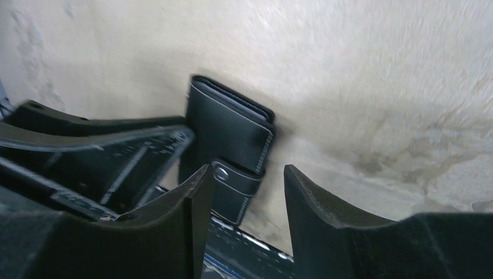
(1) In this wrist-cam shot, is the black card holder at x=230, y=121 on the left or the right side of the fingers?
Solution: left
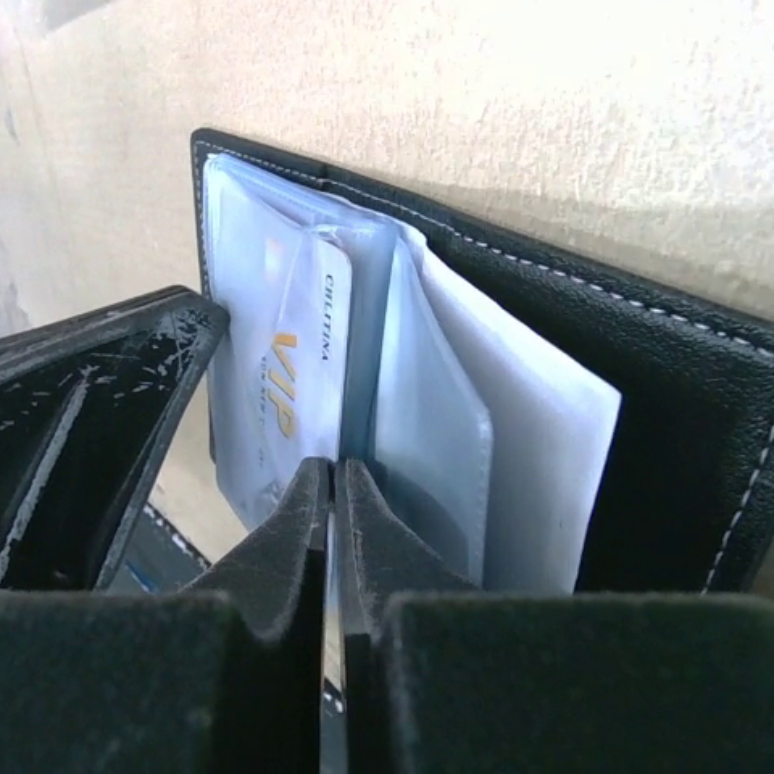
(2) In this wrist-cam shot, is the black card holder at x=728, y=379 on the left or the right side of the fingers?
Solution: right
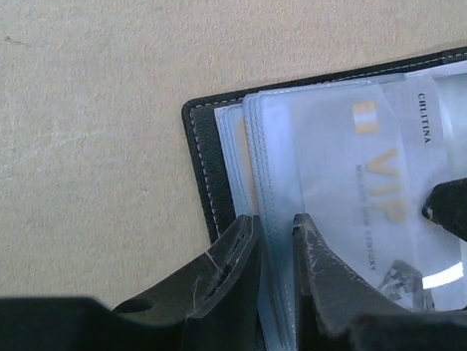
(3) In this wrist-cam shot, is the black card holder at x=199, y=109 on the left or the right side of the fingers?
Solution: left
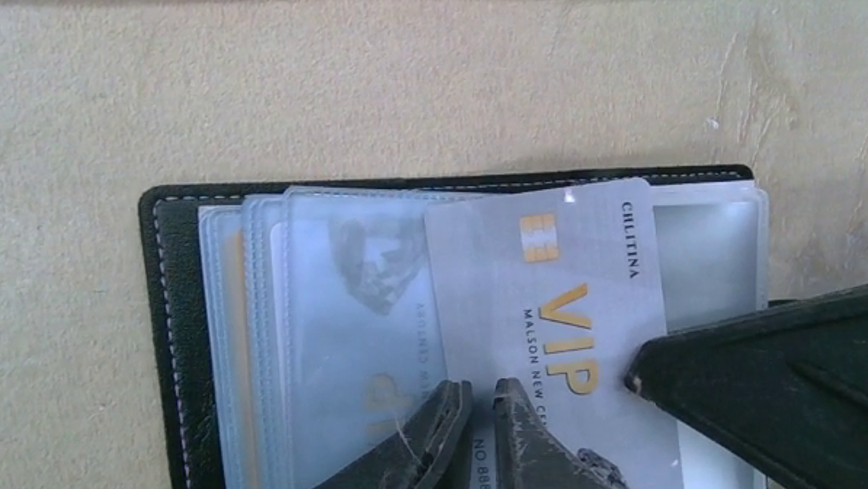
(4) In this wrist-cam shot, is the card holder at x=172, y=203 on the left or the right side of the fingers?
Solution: left
